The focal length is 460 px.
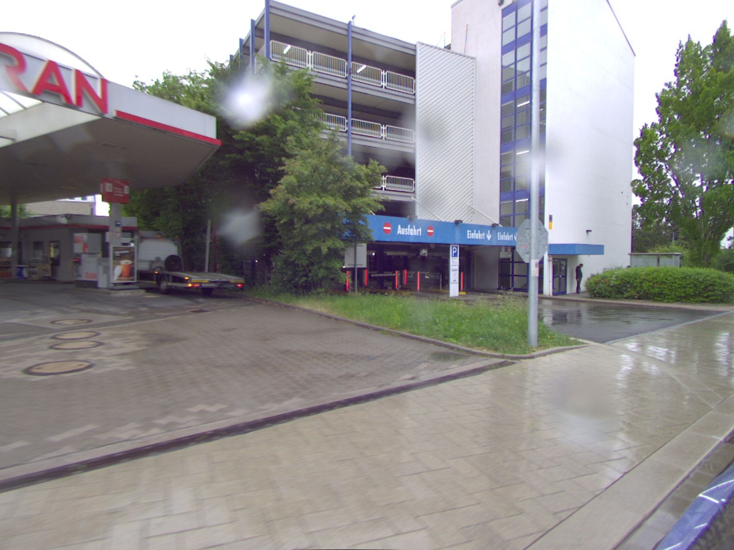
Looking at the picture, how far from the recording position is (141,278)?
18.3 m

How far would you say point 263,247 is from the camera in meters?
19.9

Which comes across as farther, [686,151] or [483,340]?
[686,151]

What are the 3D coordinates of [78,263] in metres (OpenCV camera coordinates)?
(-10.91, -0.42, 16.74)

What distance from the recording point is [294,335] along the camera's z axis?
339 inches

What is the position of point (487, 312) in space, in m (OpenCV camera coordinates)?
(2.56, 0.78, 9.86)

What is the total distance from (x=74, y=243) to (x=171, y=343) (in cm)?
1240

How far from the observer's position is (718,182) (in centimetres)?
2535

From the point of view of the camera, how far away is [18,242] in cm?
2877

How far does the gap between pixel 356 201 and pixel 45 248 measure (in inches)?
951

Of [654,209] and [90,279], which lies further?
[654,209]

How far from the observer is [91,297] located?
14323mm

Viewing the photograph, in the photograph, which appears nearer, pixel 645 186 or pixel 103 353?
pixel 103 353

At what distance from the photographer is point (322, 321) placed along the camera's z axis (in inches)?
423

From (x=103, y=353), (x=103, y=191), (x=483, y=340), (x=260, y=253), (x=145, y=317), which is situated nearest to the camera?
(x=103, y=353)

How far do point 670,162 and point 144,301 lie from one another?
98.5 ft

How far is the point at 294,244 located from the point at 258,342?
849 cm

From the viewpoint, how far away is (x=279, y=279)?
16.3 metres

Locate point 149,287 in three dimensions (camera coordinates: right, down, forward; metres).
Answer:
(-9.49, 0.50, 19.47)

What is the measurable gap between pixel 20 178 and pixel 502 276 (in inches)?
1143

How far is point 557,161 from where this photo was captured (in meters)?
26.8

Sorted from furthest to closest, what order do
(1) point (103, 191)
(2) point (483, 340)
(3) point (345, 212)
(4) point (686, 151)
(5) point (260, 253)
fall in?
(4) point (686, 151) → (5) point (260, 253) → (1) point (103, 191) → (3) point (345, 212) → (2) point (483, 340)

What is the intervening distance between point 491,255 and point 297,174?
783 inches
